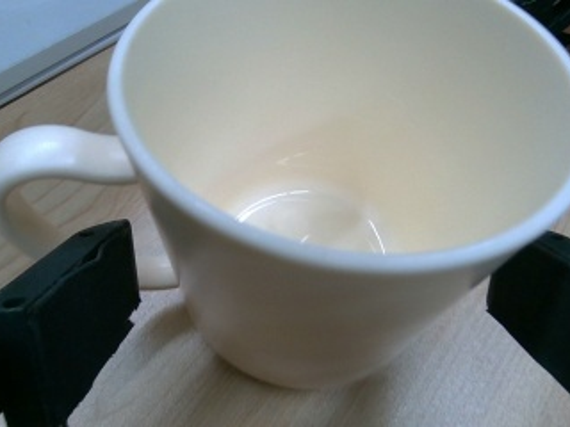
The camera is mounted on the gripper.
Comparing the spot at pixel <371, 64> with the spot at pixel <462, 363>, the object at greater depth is the spot at pixel <462, 363>.
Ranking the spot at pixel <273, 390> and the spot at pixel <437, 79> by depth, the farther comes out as the spot at pixel <273, 390>.
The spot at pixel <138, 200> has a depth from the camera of 15.9 centimeters.
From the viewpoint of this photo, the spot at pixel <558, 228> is 16.6 centimeters away.
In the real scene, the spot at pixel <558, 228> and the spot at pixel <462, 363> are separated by 7.8 centimeters, point to point.
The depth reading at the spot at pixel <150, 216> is 15.5 centimeters.
